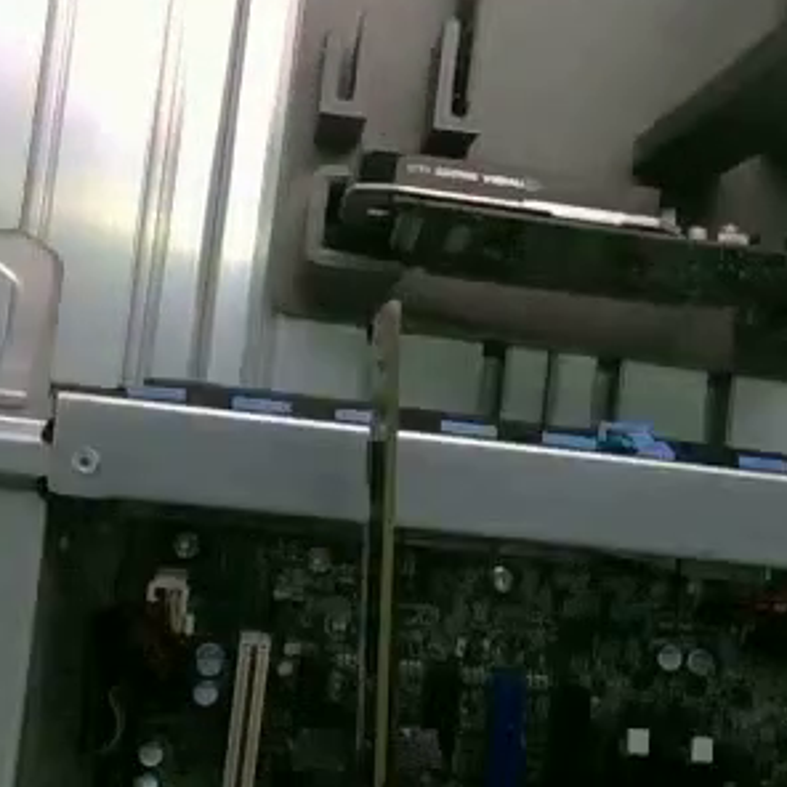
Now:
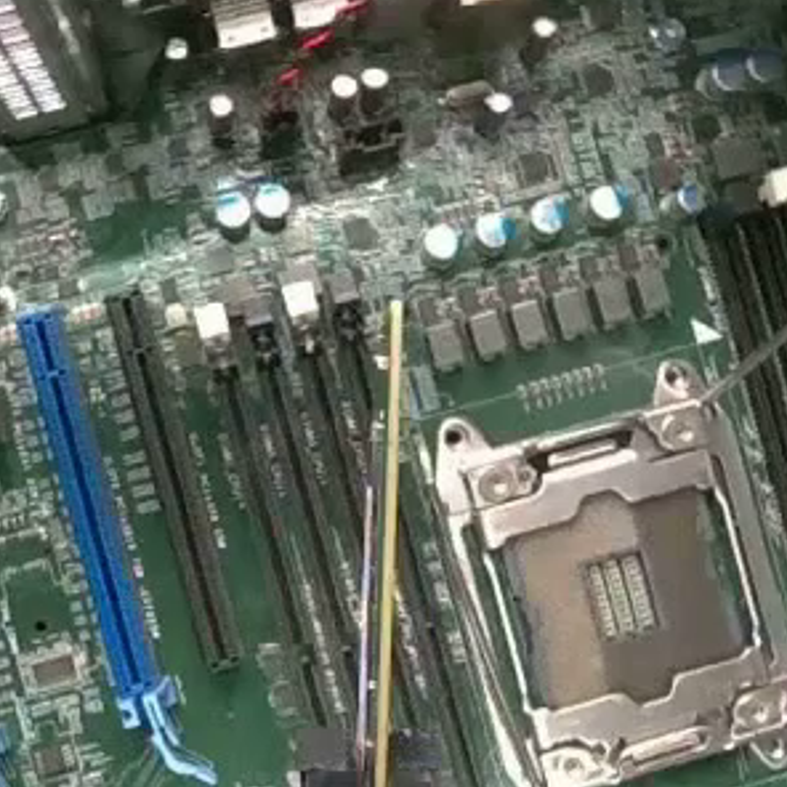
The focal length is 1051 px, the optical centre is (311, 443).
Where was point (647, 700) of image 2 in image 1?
out of view
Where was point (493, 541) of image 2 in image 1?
out of view
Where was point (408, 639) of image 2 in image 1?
out of view
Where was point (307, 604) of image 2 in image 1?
out of view
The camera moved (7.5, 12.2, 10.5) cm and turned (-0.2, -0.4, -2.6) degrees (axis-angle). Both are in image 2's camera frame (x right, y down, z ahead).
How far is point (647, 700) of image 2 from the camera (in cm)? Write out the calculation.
Same point in image 1: out of view, so can't triangulate
Depth by eye ~ 23.1 cm
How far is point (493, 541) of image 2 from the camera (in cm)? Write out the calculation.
Same point in image 1: out of view, so can't triangulate
Depth by eye ~ 23.1 cm
